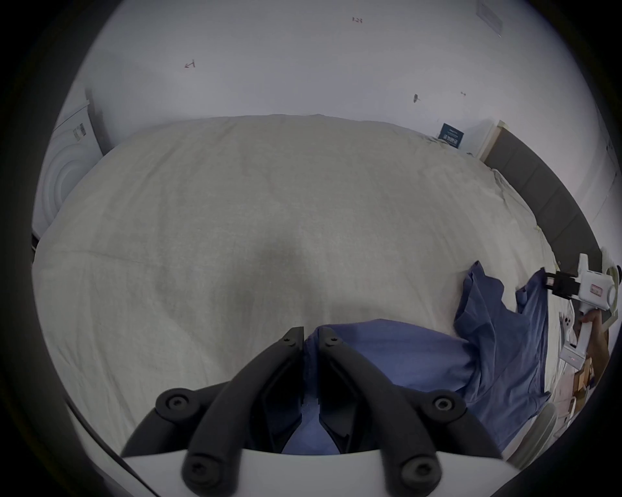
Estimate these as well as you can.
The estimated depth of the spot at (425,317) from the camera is 0.188 metres.
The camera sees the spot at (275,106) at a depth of 0.608 metres.
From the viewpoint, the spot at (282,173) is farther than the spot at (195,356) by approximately 0.173 metres.
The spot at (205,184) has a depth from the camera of 0.275 metres.
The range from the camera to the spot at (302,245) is 0.225 metres.
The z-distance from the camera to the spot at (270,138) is 0.411 metres.
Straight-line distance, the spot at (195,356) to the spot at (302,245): 0.174 metres.
